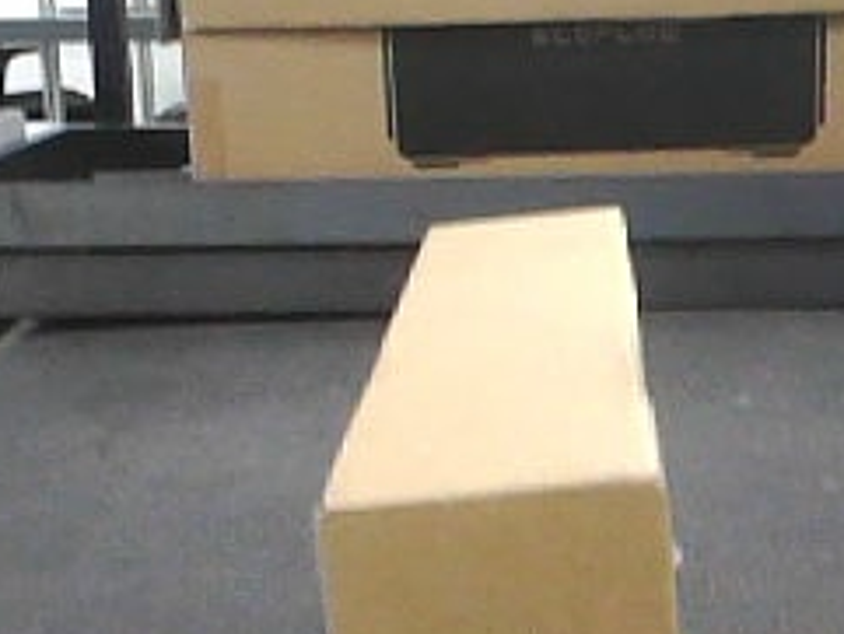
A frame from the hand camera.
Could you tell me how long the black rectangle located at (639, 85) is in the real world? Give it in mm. Maybe 238 mm.
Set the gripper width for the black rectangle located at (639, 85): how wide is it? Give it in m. roughly 0.069 m
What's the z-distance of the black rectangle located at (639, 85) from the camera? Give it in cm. About 94.9 cm.
